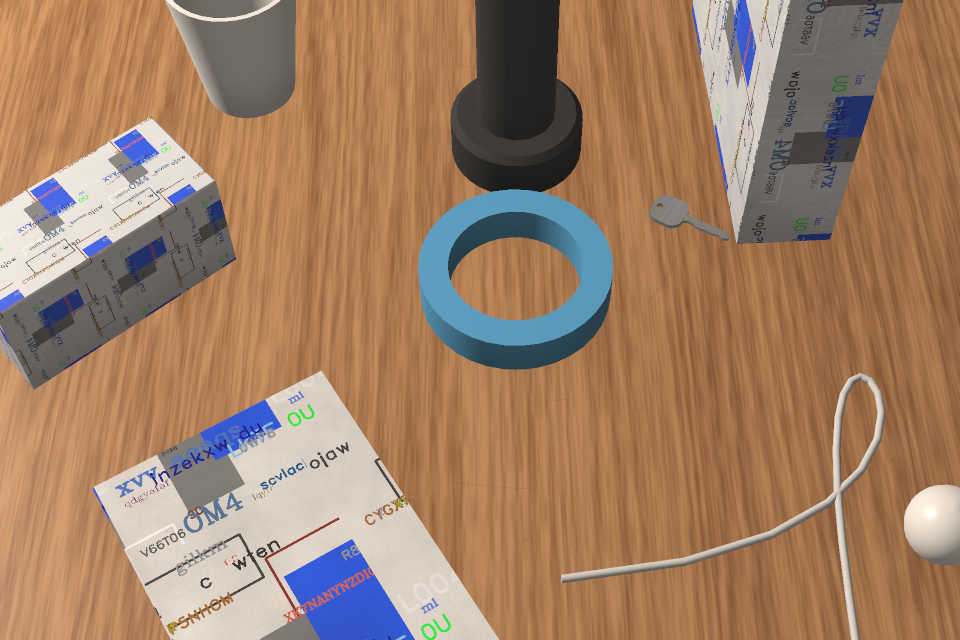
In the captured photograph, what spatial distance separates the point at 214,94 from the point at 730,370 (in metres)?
0.360

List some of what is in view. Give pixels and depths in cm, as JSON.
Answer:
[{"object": "key", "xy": [679, 215], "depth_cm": 83.7}, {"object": "ball", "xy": [935, 524], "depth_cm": 68.4}]

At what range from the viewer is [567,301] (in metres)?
0.777

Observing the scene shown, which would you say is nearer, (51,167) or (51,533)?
(51,533)

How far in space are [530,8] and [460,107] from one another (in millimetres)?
113

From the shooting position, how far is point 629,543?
2.362 ft

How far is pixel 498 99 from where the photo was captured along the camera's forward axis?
2.641 feet

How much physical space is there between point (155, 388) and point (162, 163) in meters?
0.124

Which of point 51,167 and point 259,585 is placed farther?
point 51,167

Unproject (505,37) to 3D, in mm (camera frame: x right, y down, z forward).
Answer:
(14, -153, 763)

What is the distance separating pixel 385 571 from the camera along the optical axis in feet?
2.299

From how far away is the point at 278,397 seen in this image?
75.9 centimetres

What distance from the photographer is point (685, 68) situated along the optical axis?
909 millimetres

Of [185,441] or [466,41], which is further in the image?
[466,41]

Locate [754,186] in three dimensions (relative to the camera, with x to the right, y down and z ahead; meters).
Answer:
(0.152, -0.074, 0.784)

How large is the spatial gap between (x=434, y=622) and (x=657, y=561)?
0.117 metres

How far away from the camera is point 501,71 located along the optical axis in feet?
2.578

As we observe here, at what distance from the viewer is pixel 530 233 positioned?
828mm
